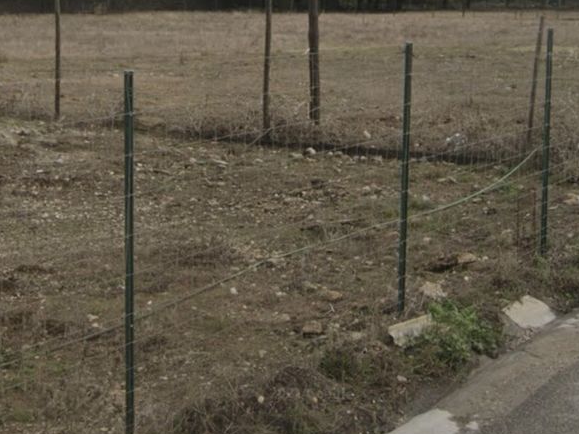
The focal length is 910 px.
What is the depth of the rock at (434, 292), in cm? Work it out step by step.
Opposite edges: (419, 291), (445, 291)
Physical size ≈ 16.6 cm
Size in pixels = 445 - 419 = 26 px
Distance from the camera = focal length * physical size / size in pixels = 910 * 16.6 / 26 = 581.0 cm
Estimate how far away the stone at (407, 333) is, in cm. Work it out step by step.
Opposite edges: (389, 339), (433, 321)
Physical size ≈ 26.4 cm
Size in pixels = sqrt((433 - 389)^2 + (339 - 321)^2) = 48 px
Distance from the camera = focal length * physical size / size in pixels = 910 * 26.4 / 48 = 500.5 cm
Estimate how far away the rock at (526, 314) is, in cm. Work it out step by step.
Opposite edges: (508, 324), (542, 301)
Physical size ≈ 26.0 cm
Size in pixels = sqrt((542 - 508)^2 + (324 - 301)^2) = 41 px
Distance from the camera = focal length * physical size / size in pixels = 910 * 26.0 / 41 = 577.1 cm
